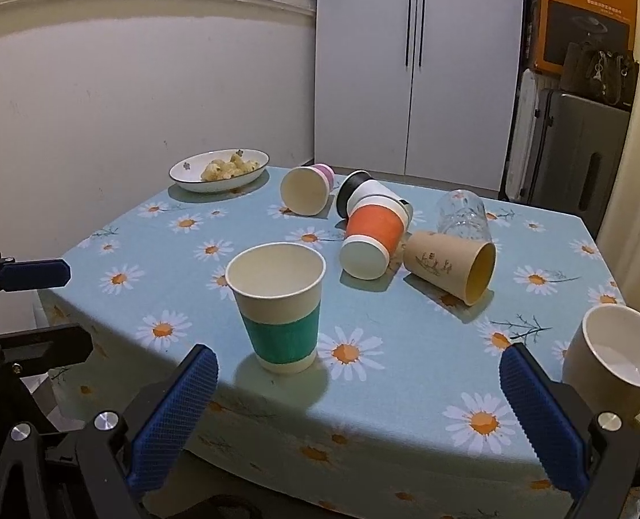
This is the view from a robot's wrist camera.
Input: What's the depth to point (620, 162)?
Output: 853 mm.
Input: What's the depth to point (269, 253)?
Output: 290 mm.
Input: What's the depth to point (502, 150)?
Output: 1488 mm.
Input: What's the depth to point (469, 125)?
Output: 1492 mm.
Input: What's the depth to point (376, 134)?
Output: 1704 mm.
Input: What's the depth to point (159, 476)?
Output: 70 mm.
